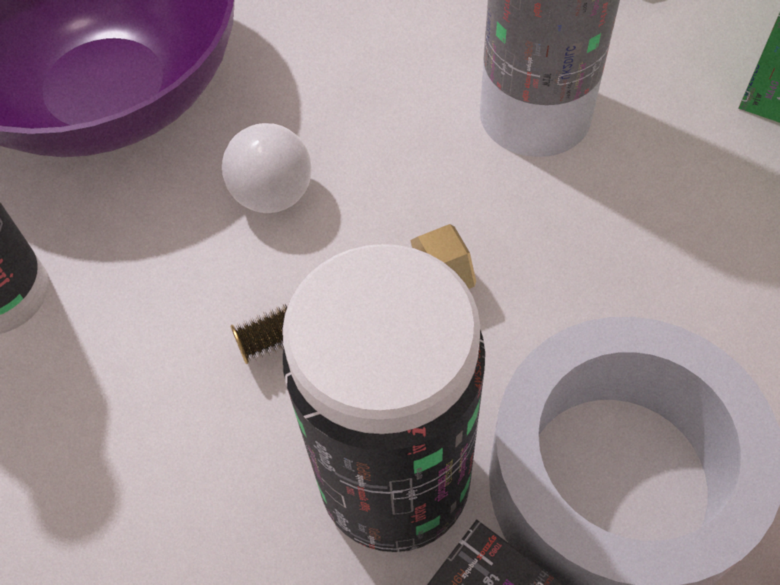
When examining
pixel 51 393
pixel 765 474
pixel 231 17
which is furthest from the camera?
pixel 231 17

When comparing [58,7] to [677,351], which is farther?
[58,7]

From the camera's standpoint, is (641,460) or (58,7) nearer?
(641,460)

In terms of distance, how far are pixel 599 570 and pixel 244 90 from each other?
1.049ft

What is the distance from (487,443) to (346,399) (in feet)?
0.516

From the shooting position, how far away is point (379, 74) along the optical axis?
0.518 metres

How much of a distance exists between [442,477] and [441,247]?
0.134m

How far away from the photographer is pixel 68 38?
1.746ft

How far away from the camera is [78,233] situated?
0.471m

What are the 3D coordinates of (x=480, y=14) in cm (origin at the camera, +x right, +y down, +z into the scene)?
(5.2, -16.1, 53.8)

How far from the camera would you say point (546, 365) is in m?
0.373

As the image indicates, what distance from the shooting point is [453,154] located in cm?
48.8

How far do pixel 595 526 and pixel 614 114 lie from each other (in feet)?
0.801

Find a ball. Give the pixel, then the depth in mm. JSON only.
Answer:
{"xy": [266, 167], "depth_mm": 438}

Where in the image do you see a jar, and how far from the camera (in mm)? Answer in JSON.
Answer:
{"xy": [387, 391], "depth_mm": 265}

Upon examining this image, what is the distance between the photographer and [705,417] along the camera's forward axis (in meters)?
0.380

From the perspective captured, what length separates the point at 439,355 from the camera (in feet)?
0.887

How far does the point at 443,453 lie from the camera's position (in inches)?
11.69

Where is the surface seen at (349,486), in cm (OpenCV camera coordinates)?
(-1.4, 6.6, 31.6)
